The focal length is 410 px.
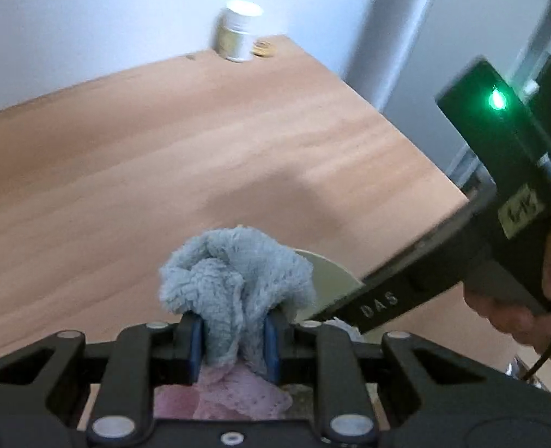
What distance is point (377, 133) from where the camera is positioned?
45.9 centimetres

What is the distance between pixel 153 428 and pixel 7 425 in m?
0.025

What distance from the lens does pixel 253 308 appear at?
0.132 m

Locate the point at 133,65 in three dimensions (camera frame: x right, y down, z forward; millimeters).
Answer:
(-160, -181, 426)

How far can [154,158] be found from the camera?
14.21 inches

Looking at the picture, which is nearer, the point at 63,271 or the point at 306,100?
the point at 63,271

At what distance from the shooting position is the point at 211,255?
14.5 cm

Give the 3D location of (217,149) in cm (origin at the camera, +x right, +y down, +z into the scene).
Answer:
(-5.5, -7.0, 38.4)

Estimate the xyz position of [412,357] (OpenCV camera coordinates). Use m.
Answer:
(0.032, 0.031, 0.088)

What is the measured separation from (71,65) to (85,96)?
37 millimetres

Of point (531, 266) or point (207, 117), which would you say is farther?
point (207, 117)

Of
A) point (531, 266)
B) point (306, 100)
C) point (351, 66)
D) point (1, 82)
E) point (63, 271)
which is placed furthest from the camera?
point (351, 66)

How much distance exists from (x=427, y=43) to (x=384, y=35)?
0.184 m

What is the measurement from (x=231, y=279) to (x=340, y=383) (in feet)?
0.215

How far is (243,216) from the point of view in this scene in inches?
13.66

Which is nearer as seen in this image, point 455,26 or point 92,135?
point 92,135

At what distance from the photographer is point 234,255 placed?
14.3 cm

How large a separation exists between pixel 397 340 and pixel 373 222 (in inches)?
11.30

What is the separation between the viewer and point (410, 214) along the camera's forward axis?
39.5 cm

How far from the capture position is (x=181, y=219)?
1.085 feet

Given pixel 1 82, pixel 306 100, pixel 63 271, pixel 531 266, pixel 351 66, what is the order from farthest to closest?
pixel 351 66 > pixel 306 100 > pixel 1 82 > pixel 63 271 > pixel 531 266

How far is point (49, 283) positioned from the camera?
0.268 meters

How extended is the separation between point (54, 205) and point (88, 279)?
0.077 metres
